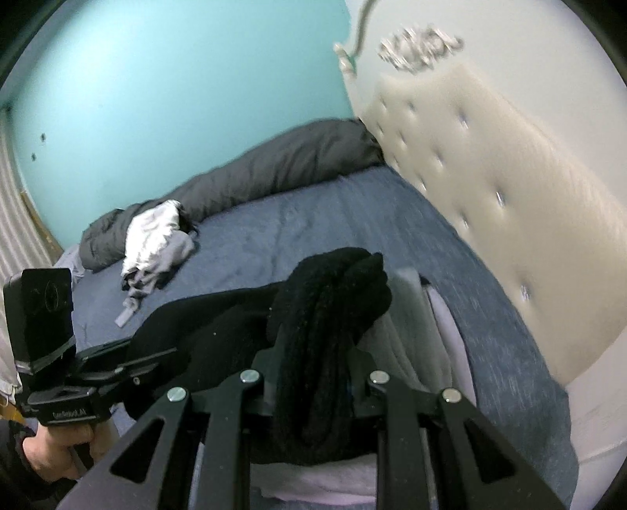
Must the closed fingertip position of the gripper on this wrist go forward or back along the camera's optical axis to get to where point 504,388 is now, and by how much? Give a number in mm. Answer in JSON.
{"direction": "forward", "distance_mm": 69}

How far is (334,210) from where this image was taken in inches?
26.96

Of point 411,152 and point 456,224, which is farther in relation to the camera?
point 411,152

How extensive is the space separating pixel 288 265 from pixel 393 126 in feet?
1.605

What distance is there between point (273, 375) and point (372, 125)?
3.018 feet

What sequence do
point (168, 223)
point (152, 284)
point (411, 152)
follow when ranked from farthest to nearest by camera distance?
point (168, 223)
point (152, 284)
point (411, 152)

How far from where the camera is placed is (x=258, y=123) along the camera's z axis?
1.030 metres

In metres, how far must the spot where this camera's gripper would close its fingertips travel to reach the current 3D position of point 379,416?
0.070

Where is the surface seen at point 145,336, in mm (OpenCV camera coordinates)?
(-132, 51, 150)

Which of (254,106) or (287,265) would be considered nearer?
(287,265)

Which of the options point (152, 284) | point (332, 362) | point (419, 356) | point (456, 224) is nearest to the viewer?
point (332, 362)

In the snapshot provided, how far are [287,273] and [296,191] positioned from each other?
445mm

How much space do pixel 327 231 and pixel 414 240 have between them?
9.23 inches

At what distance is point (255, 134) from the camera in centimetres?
106.4

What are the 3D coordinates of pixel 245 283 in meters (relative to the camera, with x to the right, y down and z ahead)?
(-0.167, 0.030, 0.570)

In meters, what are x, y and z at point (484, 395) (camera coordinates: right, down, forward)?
(0.203, 0.148, 0.206)

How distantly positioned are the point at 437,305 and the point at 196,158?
1329 millimetres

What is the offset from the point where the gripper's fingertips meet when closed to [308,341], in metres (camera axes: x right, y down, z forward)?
(-0.003, -0.009, -0.039)

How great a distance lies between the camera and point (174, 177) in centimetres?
116.1

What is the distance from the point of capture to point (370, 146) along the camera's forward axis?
2.437 ft

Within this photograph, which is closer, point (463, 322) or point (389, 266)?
point (463, 322)

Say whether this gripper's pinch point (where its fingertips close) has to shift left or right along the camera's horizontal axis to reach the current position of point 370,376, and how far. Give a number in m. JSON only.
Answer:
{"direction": "right", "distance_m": 0.018}

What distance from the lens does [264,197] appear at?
90.5cm

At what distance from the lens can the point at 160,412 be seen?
5.4 cm

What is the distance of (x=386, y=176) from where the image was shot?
70.2 cm

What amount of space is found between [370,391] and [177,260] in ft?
2.717

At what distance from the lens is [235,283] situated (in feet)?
1.901
